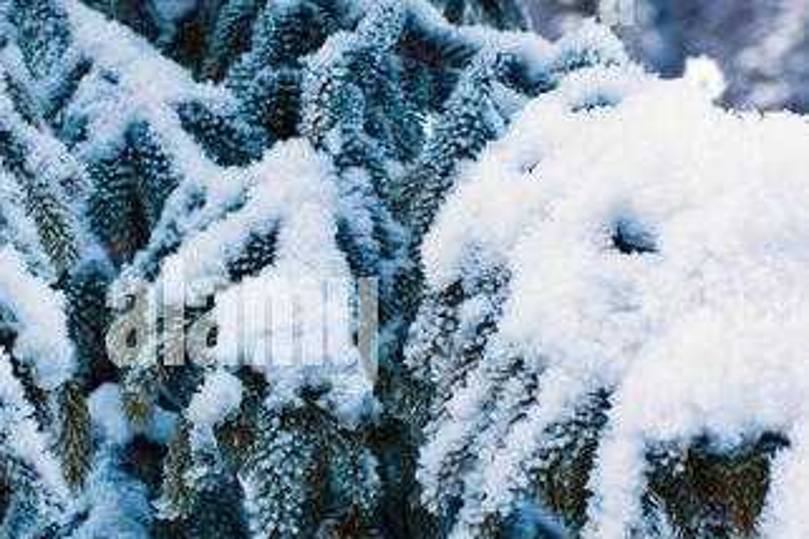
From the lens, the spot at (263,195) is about 161 centimetres away.
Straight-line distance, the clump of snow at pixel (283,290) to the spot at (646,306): 31 centimetres.
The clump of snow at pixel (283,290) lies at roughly 149 centimetres from the camera.
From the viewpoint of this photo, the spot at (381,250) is 165 centimetres away.
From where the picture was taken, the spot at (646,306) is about 135 centimetres away.
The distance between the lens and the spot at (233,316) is 148 centimetres.
